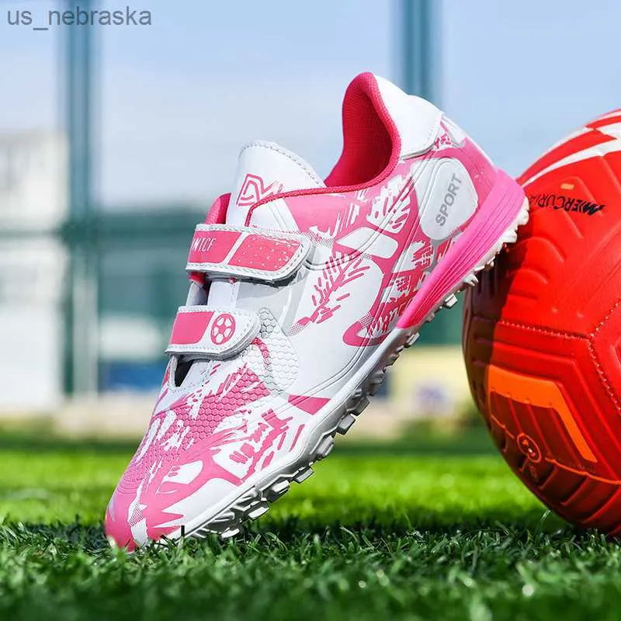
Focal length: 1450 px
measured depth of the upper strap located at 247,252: 55.2 centimetres
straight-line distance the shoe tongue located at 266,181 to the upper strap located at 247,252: 3.4 centimetres
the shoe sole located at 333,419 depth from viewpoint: 55.9 centimetres
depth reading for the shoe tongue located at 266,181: 56.8 centimetres
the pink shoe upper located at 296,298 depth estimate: 55.7 centimetres
